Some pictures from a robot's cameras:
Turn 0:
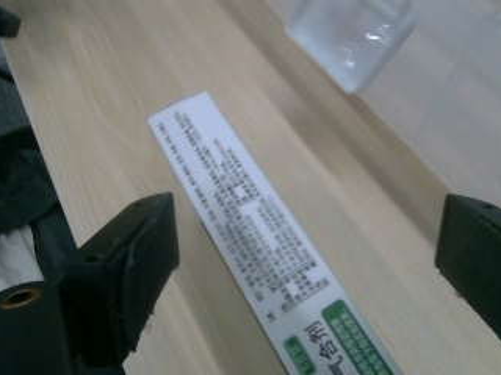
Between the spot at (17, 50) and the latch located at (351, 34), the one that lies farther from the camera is the spot at (17, 50).
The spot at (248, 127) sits 24 centimeters from the camera.
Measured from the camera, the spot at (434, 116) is 23 centimeters away.
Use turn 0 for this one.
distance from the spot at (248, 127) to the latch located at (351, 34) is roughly 9 centimeters
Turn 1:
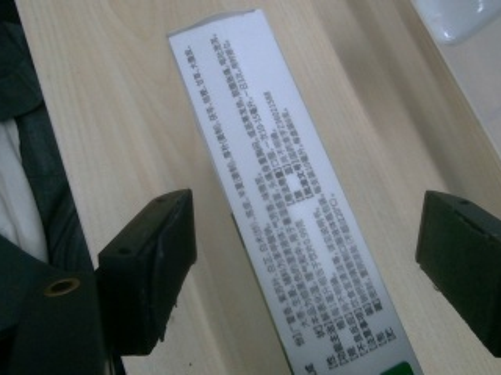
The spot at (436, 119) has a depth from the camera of 18 centimeters.
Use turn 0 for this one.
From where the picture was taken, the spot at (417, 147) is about 22 centimeters away.
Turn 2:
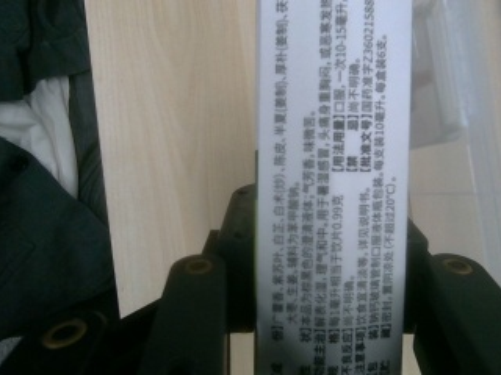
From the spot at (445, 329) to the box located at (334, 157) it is 4 centimeters.
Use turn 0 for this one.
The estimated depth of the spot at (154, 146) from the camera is 24 centimeters.
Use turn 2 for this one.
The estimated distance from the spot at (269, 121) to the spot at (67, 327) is 5 centimeters.
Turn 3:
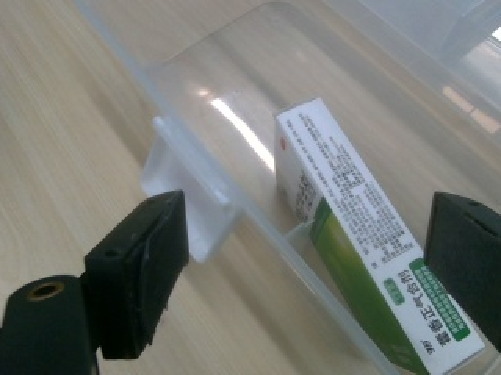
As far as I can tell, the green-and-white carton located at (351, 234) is 15 centimeters from the camera.
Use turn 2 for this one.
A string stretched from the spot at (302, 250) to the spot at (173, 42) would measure 23 centimeters.
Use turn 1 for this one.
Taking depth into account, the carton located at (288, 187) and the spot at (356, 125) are 11 centimeters apart.
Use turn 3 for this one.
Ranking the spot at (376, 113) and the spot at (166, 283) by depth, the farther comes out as the spot at (376, 113).
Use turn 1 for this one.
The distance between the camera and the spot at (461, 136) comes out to 18 centimeters.
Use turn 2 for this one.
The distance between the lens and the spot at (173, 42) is 25 centimeters.
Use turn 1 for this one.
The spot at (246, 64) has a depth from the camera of 9 centimeters.
